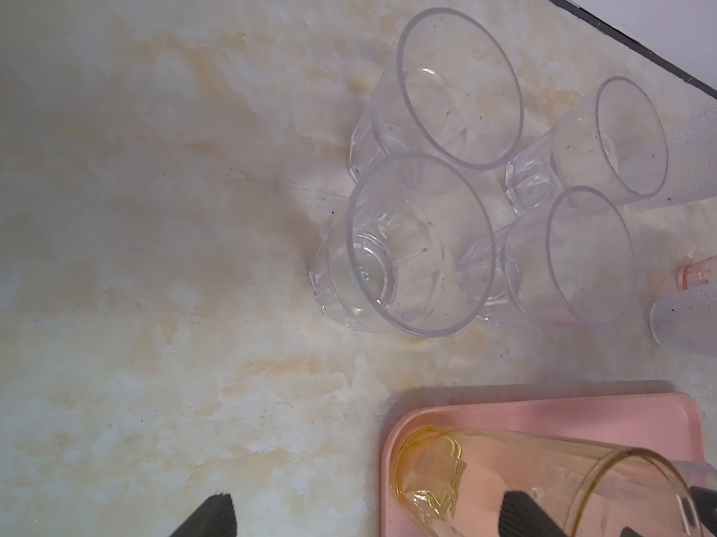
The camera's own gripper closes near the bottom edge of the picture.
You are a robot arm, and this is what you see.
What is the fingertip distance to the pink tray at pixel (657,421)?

about 41.5 cm

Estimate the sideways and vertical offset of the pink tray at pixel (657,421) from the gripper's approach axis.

right 30.4 cm, down 17.6 cm

